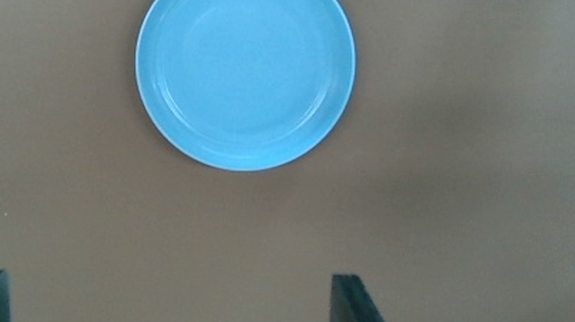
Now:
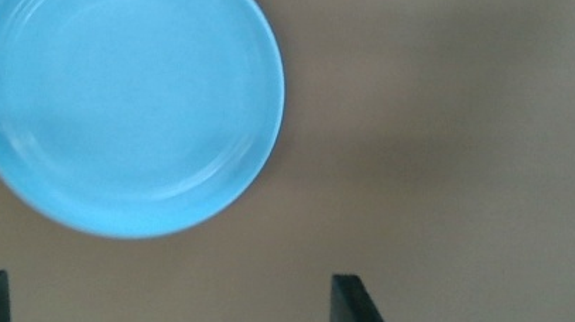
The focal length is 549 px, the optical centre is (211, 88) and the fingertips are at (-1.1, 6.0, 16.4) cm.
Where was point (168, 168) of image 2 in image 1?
[274, 120]
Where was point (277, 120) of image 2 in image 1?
[350, 78]
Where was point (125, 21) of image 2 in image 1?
[240, 15]
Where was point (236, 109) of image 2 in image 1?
[320, 73]
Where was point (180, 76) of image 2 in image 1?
[279, 52]
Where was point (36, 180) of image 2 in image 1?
[181, 132]
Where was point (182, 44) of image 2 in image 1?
[281, 29]
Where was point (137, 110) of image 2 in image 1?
[251, 78]
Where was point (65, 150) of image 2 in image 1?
[202, 110]
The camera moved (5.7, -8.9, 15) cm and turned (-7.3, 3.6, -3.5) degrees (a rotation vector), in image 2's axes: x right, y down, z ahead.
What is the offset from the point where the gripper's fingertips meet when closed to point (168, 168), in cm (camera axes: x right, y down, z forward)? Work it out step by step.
Match in image 1: (274, 120)
Lens distortion: small
Without the rotation = (274, 120) rotated by (7.3, -3.6, 3.5) degrees = (239, 53)
Shift in y = 53 − 168 = -115 px
Pixels from centre = 53 − 88 = -35 px
Depth = (focal length × move down − pixels from centre × move ahead) / shift = (549 × (-8.9) − (-35) × 15) / (-115) = (-4886.1 − (-525)) / (-115) = -4361.1 / (-115) = 37.9 cm
Right of the camera = (x − centre x) × depth / focal length = (168 − 211) × 37.9 / 549 = -3.0 cm
Down from the camera = (y − centre y) × depth / focal length = (168 − 88) × 37.9 / 549 = 5.5 cm
Offset = (right, down, depth) − fingertips = (-3.0, 5.5, 37.9) − (-1.1, 6.0, 16.4) = (-1.9, -0.5, 21.5) cm
If I closed now, would that point be between the fingertips? no
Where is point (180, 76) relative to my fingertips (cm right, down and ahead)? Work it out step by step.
Match in image 1: (279, 52)
Lens distortion: small
Without the rotation = (279, 52) rotated by (7.3, -3.6, 3.5) degrees = (249, -16)
Shift in y = -16 − 76 = -92 px
Pixels from centre = -16 − 88 = -104 px
Depth = (focal length × move down − pixels from centre × move ahead) / shift = (549 × (-8.9) − (-104) × 15) / (-92) = (-4886.1 − (-1560)) / (-92) = -3326.1 / (-92) = 36.2 cm
Right of the camera = (x − centre x) × depth / focal length = (180 − 211) × 36.2 / 549 = -2.0 cm
Down from the camera = (y − centre y) × depth / focal length = (76 − 88) × 36.2 / 549 = -0.8 cm
Offset = (right, down, depth) − fingertips = (-2.0, -0.8, 36.2) − (-1.1, 6.0, 16.4) = (-0.9, -6.8, 19.8) cm
If I closed now, would that point be between the fingertips? no
